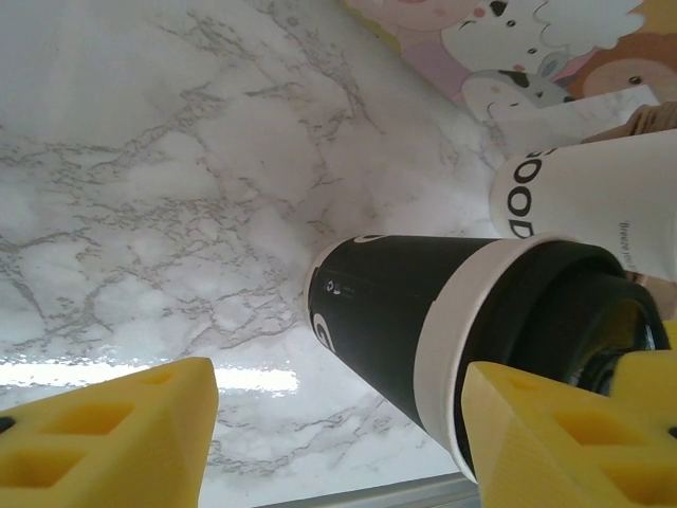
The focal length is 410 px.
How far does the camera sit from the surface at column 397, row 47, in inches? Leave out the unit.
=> 8.1
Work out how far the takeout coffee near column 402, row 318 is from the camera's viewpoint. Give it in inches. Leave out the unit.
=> 5.4
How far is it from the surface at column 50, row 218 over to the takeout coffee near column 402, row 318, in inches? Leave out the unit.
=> 5.1
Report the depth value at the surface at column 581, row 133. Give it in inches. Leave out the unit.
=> 13.4
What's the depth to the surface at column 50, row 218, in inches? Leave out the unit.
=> 5.8
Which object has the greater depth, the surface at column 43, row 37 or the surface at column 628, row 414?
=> surface at column 43, row 37
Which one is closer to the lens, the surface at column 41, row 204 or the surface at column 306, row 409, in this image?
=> surface at column 41, row 204
